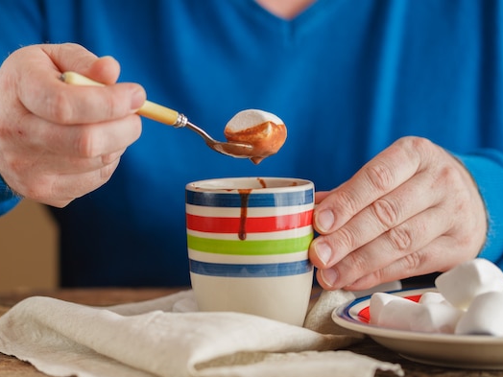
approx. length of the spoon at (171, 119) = 131 millimeters
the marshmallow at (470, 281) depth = 691 millimeters
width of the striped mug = 79 millimeters
